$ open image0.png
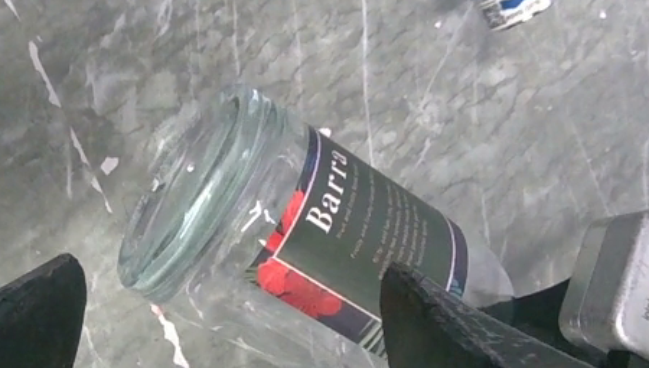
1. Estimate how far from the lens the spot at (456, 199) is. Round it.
37 cm.
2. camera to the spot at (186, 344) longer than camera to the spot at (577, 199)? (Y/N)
N.
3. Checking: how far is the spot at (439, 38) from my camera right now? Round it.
37 cm.
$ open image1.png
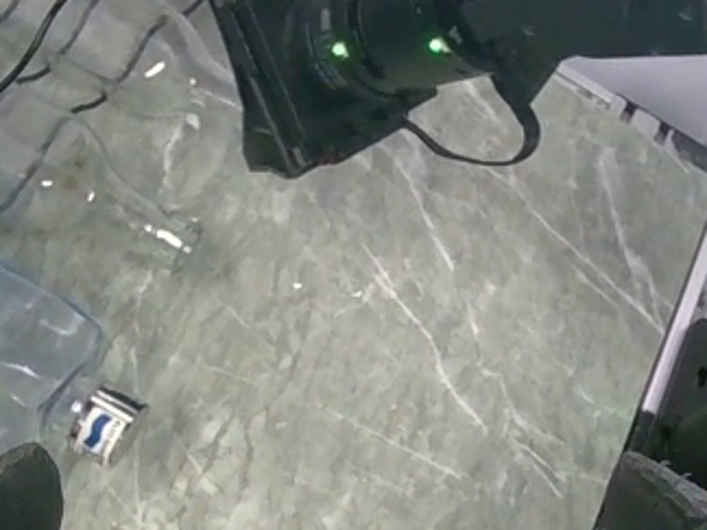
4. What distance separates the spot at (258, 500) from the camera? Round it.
47 cm.
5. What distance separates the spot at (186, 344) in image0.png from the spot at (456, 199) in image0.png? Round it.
17 cm.
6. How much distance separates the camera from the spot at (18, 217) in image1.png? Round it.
51 cm.
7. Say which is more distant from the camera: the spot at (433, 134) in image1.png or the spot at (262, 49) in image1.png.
The spot at (433, 134) in image1.png.
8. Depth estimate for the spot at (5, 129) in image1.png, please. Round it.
54 cm.
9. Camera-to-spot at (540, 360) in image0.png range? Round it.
9 cm.
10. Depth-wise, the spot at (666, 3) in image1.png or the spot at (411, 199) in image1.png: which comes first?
The spot at (666, 3) in image1.png.
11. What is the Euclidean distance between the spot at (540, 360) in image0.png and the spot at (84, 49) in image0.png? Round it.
24 cm.
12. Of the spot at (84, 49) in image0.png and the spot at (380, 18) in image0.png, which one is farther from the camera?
The spot at (380, 18) in image0.png.
